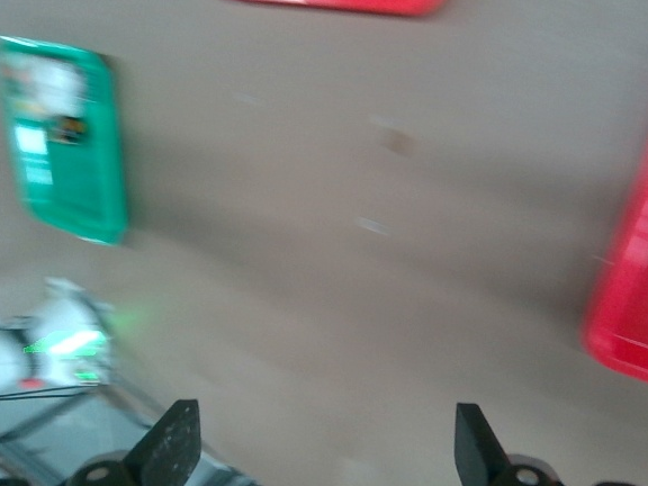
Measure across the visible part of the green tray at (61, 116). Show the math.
Real size ≈ 33.4 cm
Opposite edges: (53, 44), (73, 233)
Size in the image = √((73 - 53)² + (233 - 44)²) = 190 px
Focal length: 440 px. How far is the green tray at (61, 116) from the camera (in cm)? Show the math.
Depth = focal length · real size / size in the image = 440 · 33.4 / 190 = 77.3 cm
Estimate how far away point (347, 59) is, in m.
0.511
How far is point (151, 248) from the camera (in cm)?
78.6
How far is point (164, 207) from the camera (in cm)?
73.7
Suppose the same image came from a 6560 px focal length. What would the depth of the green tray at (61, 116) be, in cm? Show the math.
Depth = focal length · real size / size in the image = 6560 · 33.4 / 190 = 1153.2 cm
